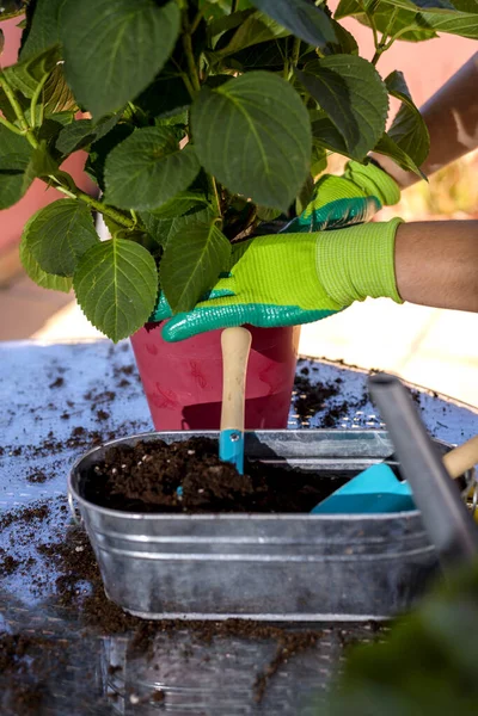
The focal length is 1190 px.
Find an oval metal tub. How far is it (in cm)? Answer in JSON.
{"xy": [262, 544], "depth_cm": 99.5}
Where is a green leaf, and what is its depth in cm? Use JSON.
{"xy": [253, 137], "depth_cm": 100.3}
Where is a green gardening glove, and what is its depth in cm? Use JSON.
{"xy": [294, 281], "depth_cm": 123.0}
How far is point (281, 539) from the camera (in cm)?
99.1
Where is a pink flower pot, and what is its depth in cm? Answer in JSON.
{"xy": [202, 378], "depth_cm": 127.6}
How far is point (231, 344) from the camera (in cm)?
116.6
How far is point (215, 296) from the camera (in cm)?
123.0
